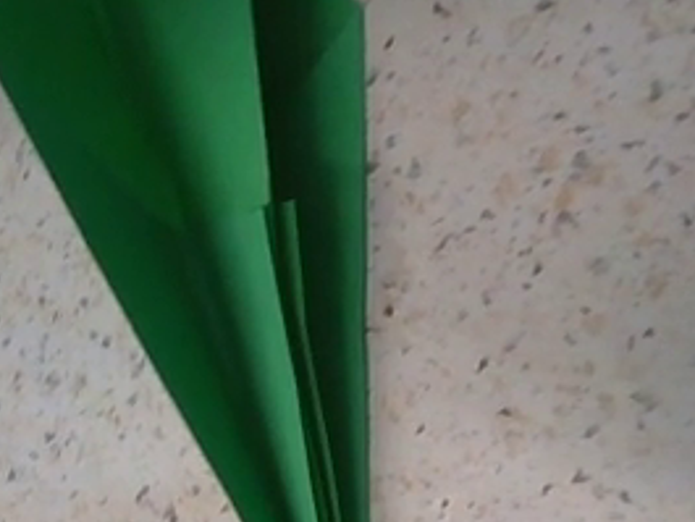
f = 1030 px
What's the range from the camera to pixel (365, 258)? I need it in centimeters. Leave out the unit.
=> 19.1
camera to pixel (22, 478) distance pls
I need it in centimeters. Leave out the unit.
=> 25.2
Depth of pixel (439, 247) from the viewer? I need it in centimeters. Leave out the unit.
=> 18.1
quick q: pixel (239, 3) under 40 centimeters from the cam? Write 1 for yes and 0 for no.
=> 1
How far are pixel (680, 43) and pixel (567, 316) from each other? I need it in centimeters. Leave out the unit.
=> 4.6
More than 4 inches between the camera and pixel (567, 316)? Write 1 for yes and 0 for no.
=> 1
